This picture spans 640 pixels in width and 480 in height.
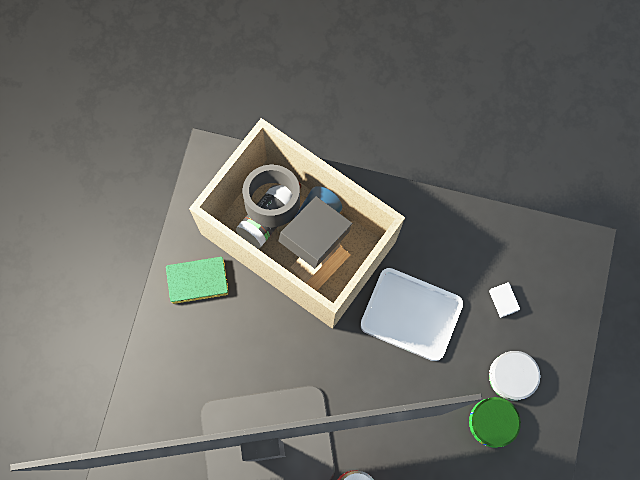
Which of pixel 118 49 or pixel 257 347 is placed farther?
pixel 118 49

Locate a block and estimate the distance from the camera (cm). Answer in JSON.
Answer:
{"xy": [504, 300], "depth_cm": 161.0}

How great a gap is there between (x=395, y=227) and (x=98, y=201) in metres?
1.32

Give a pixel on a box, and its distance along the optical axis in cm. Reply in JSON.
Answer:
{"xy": [315, 232], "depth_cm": 149.6}

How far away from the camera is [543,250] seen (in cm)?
165.7

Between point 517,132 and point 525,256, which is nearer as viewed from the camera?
point 525,256

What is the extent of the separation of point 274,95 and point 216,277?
3.761ft

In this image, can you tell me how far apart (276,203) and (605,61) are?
1.52 m

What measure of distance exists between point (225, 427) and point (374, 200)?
474 millimetres

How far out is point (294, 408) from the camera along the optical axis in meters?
1.57

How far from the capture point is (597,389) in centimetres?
244.7

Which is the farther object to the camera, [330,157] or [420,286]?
[330,157]

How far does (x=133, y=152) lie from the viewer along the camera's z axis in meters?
2.60

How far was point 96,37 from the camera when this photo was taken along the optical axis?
2686 millimetres

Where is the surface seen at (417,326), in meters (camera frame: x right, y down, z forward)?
(0.176, 0.156, 1.617)

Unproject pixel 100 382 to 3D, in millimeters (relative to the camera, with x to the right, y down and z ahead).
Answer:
(-598, 388, 2438)

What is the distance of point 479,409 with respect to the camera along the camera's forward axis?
1551 millimetres

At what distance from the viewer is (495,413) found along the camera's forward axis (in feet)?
5.08

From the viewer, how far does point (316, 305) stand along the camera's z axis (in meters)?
1.51
